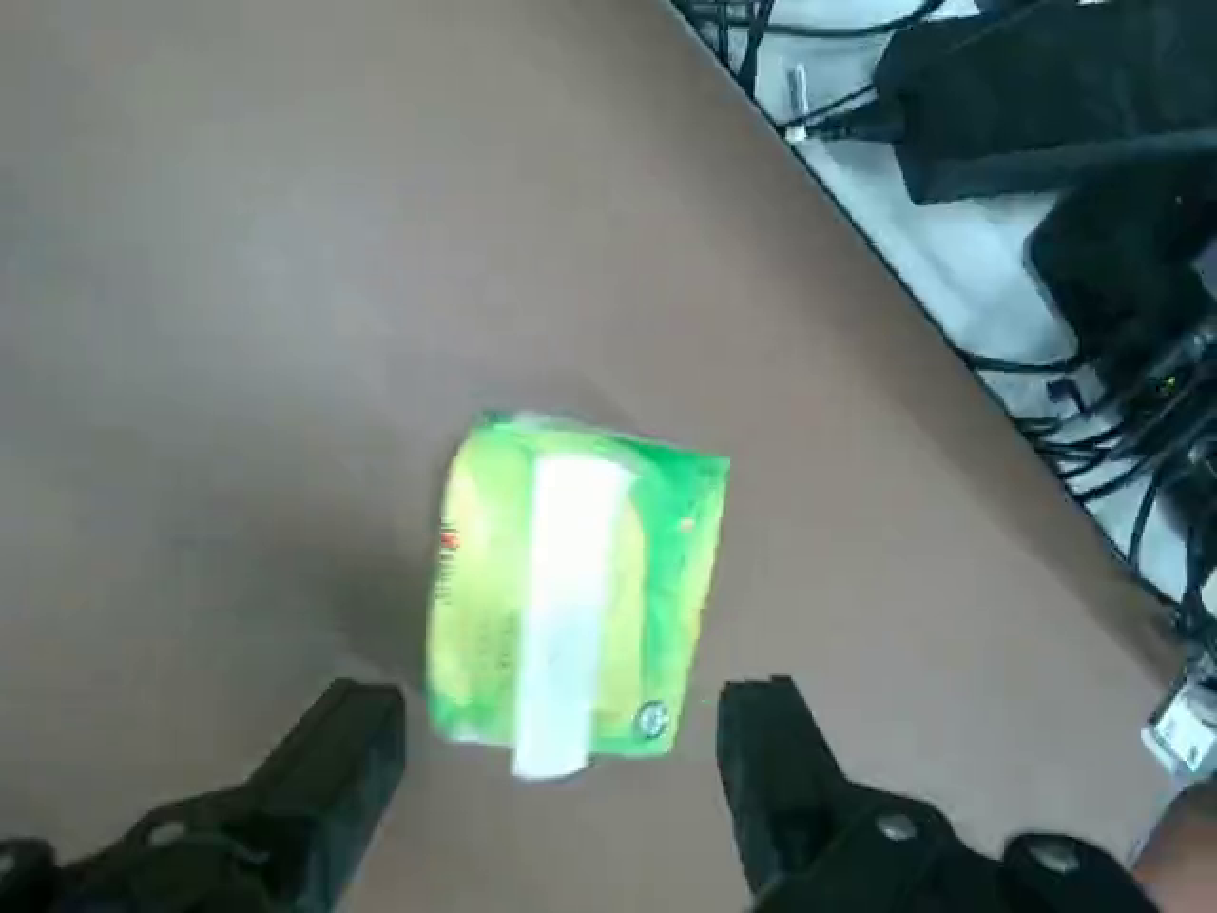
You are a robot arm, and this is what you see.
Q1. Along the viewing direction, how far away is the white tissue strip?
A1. 0.280 m.

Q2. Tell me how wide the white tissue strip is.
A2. 0.030 m.

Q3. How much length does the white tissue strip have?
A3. 0.122 m.

